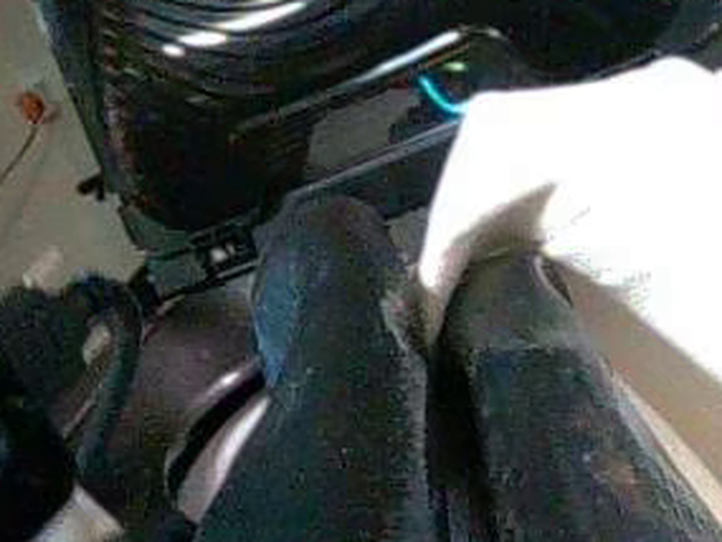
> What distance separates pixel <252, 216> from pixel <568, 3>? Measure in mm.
295
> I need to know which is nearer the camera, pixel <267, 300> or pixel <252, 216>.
pixel <267, 300>
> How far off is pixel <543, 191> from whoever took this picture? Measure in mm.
93
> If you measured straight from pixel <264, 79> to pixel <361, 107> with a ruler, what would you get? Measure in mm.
72
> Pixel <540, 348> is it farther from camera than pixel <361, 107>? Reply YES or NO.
NO
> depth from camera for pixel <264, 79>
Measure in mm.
736
